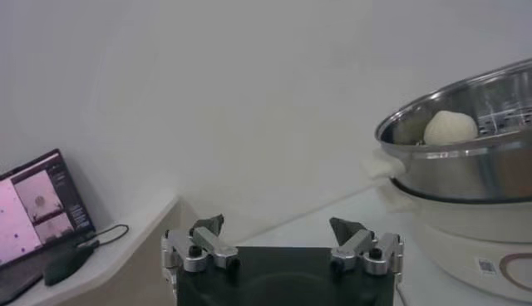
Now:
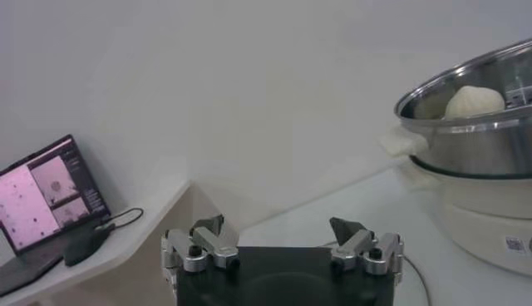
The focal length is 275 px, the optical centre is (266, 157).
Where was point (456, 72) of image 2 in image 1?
[432, 98]
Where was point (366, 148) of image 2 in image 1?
[351, 166]
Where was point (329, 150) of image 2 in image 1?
[316, 167]
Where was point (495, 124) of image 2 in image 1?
[467, 151]
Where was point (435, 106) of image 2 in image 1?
[414, 129]
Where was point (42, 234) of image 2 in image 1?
[23, 251]
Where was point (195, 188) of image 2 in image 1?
[183, 202]
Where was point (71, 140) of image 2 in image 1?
[58, 154]
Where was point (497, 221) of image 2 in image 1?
[470, 243]
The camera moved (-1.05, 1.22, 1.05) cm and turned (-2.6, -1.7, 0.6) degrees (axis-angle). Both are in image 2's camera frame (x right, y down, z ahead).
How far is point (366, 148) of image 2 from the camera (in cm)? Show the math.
Same point in image 1: (351, 166)
Lens distortion: small
Without the rotation = (351, 166) rotated by (2.6, 1.7, -0.6) degrees = (360, 153)
Disparity in x = 360 − 366 = -6 px, too small to triangulate
Depth ≈ 71.7 cm
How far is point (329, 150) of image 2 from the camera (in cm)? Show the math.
Same point in image 1: (316, 167)
Lens distortion: small
Without the rotation = (316, 167) rotated by (2.6, 1.7, -0.6) degrees = (324, 154)
Disparity in x = 324 − 329 = -5 px, too small to triangulate
Depth ≈ 72.5 cm
